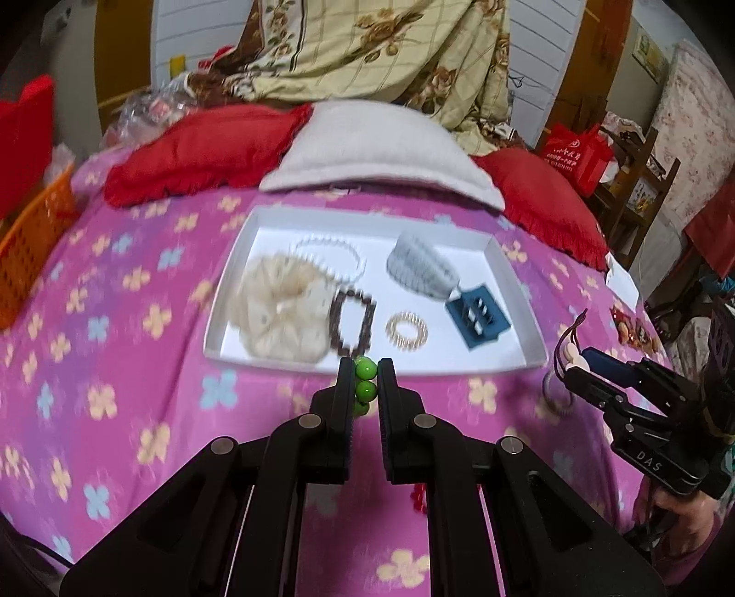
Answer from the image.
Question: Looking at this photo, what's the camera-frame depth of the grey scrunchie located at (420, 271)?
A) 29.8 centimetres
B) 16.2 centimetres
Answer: A

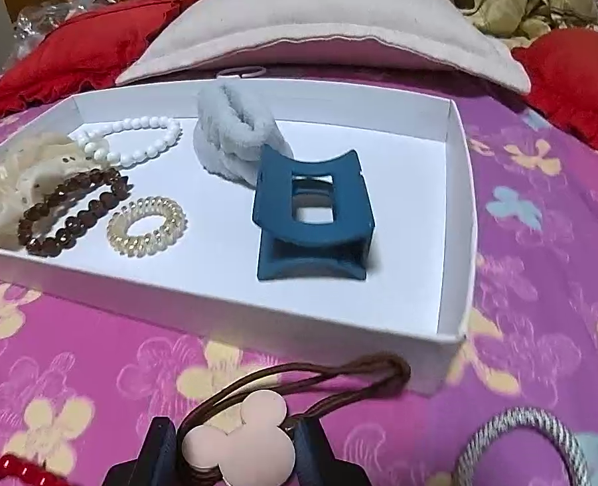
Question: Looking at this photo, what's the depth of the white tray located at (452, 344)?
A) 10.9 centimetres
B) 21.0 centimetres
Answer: A

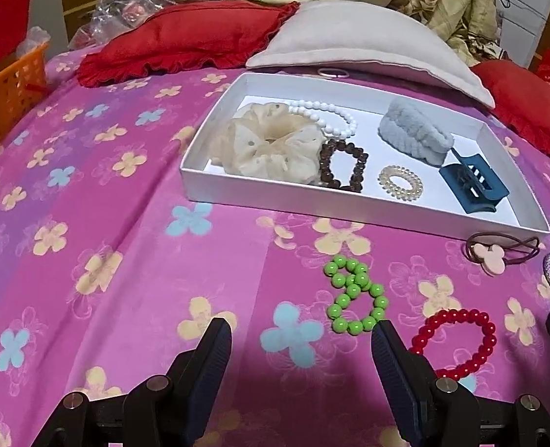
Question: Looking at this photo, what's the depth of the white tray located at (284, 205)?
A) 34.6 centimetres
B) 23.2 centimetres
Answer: B

